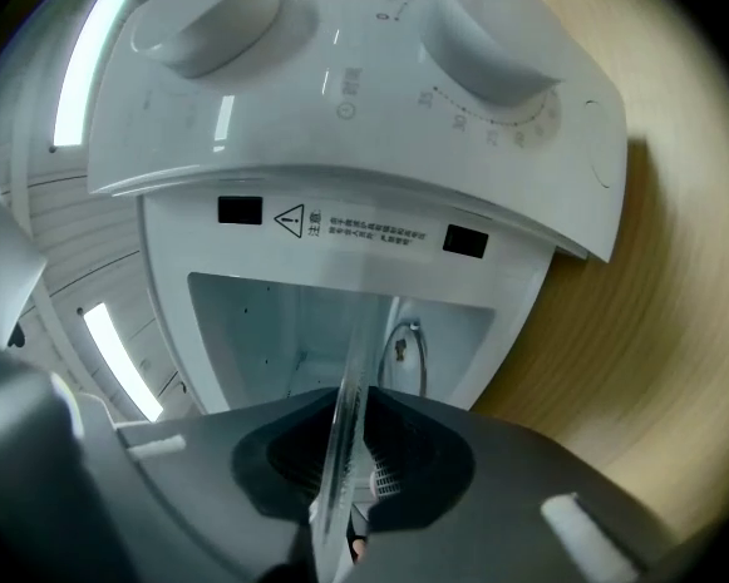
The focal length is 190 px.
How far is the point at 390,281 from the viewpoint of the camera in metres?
0.087

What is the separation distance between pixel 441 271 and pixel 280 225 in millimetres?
74

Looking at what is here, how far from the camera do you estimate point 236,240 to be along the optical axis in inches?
2.94

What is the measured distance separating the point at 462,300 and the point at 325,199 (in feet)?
0.265

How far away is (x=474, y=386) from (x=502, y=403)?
0.030 metres

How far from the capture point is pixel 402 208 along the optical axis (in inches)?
2.88

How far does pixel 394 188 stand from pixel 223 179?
0.071 m

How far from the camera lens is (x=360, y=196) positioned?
70mm

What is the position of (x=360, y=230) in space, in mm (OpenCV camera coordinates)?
(-2, -25, 77)

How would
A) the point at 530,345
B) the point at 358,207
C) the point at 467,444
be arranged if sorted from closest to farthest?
the point at 467,444
the point at 358,207
the point at 530,345

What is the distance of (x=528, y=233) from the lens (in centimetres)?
7.7

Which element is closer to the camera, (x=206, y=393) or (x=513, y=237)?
(x=513, y=237)

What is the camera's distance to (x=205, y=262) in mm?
77

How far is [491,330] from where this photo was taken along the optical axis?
0.101 m

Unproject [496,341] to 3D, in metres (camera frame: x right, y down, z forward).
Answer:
(0.084, 0.031, 0.105)

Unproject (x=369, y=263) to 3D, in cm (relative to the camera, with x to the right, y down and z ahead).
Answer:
(0.2, -1.2, 8.3)

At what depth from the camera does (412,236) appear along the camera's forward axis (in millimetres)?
78

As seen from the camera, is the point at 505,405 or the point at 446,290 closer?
the point at 446,290

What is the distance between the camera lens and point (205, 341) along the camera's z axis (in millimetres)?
101

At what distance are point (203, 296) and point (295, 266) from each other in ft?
0.244

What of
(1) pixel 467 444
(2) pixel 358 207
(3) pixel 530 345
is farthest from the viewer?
(3) pixel 530 345

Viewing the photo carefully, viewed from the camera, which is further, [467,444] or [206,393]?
[206,393]

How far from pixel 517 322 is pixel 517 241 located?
5.2 centimetres
